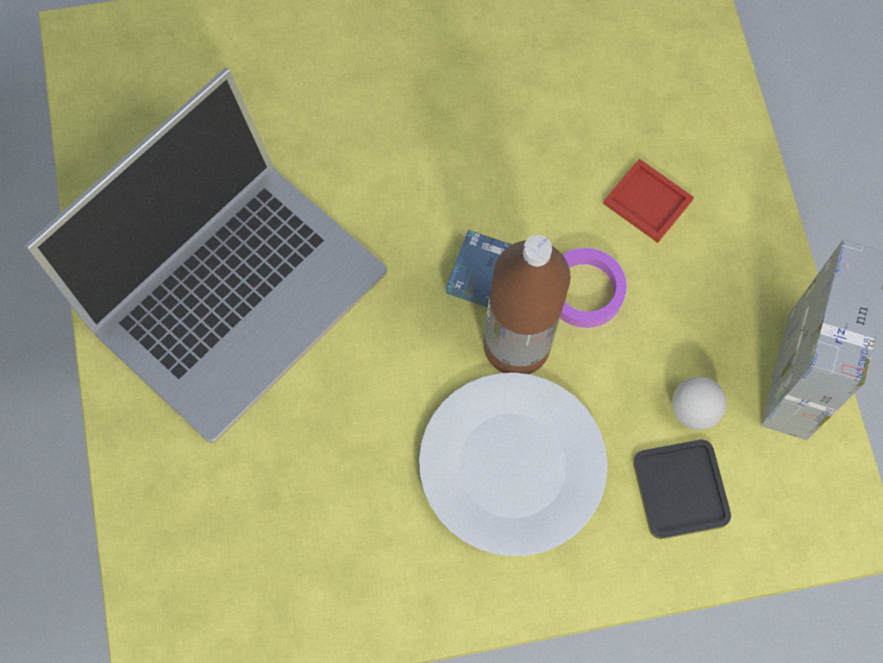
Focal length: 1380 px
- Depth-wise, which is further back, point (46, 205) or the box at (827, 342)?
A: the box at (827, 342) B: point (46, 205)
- B
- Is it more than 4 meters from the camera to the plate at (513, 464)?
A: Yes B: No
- B
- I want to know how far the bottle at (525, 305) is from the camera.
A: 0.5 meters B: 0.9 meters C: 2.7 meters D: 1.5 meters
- D
